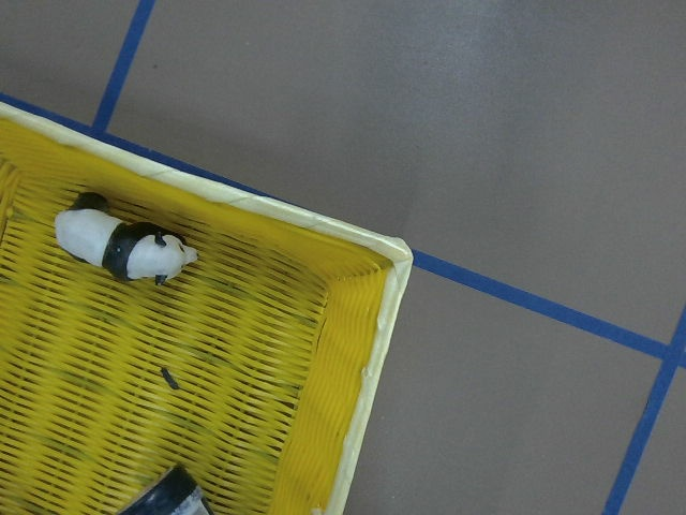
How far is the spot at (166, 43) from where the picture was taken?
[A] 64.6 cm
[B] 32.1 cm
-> [B]
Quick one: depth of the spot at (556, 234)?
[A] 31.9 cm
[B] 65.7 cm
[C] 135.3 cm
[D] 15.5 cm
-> [A]
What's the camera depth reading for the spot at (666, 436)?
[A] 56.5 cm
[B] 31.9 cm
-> [B]
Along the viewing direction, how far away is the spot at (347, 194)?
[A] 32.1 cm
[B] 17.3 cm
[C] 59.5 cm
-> [A]
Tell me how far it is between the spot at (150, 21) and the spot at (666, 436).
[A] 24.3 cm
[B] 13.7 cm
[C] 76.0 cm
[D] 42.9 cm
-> [D]
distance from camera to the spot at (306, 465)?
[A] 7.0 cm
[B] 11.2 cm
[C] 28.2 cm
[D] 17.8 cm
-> [C]
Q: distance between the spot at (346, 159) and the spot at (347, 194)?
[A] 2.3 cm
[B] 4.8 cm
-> [A]
